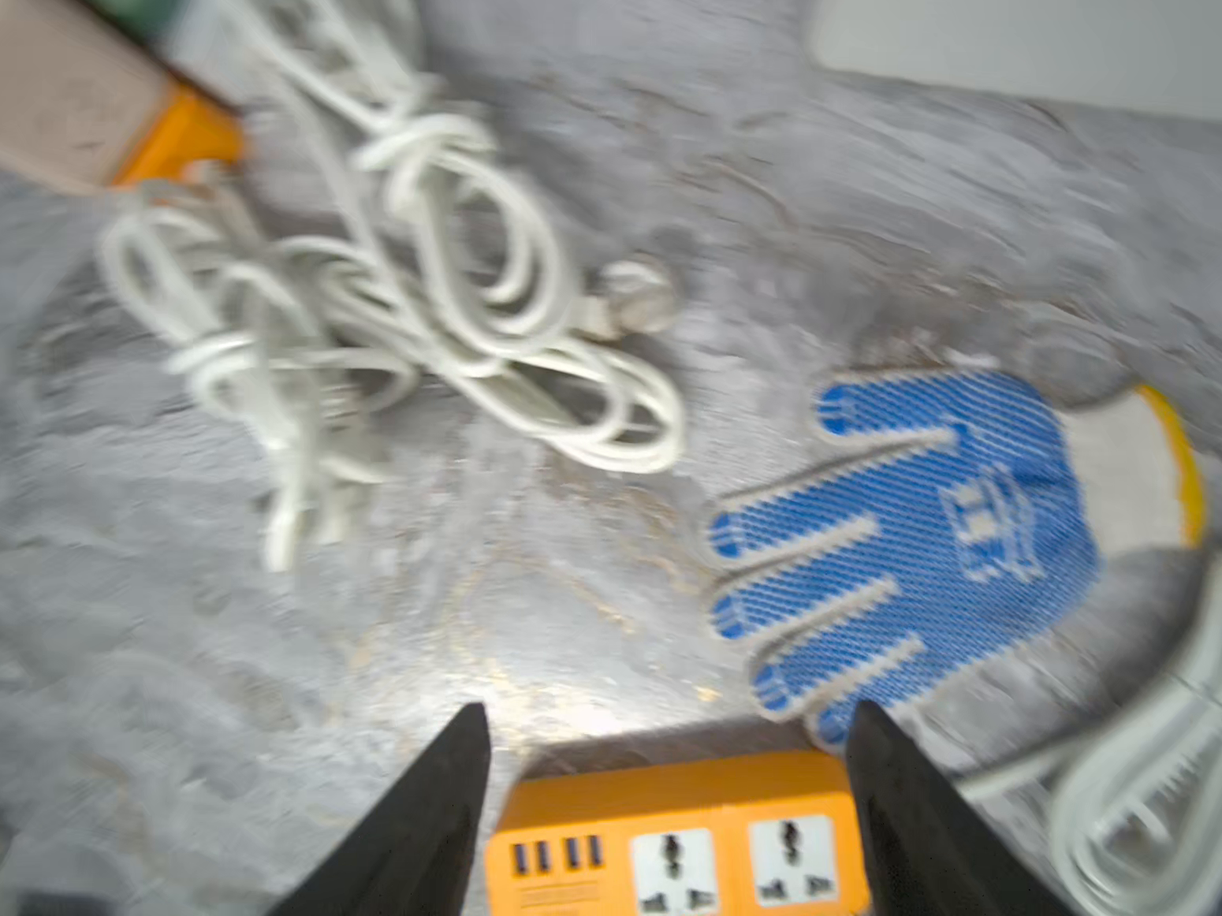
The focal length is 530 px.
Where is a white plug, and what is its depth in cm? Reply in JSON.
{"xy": [795, 868], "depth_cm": 22.2}
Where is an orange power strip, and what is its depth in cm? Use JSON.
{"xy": [726, 835], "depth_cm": 22.1}
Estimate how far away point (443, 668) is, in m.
0.248
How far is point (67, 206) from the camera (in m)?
0.242
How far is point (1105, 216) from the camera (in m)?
0.248
